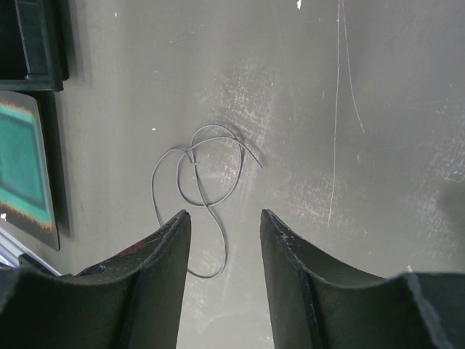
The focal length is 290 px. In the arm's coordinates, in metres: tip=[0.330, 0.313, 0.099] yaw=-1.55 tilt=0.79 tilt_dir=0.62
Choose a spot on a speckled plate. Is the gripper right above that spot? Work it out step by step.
Speckled plate: pixel (26, 207)
Where the gripper would land: (280, 180)
Gap right in the image ≈ -0.379 m
Gap up in the image ≈ -0.090 m
Image right, in the arm's axes = (cos(yaw), sin(yaw)) = (cos(-1.55), sin(-1.55)) = (0.021, -1.000)
Image up, in the arm's axes = (-sin(yaw), cos(yaw)) = (1.000, 0.021)
Move = gap right × image right + gap up × image up = -0.379 × (0.021, -1.000) + (-0.090) × (1.000, 0.021) = (-0.098, 0.377) m
Goal = tip + move = (0.330, 0.313) + (-0.098, 0.377) = (0.232, 0.690) m
Distance to move = √((-0.098)² + 0.377²) = 0.390 m
Lined up (within 0.02 m)? 0.390 ≥ 0.02, so no
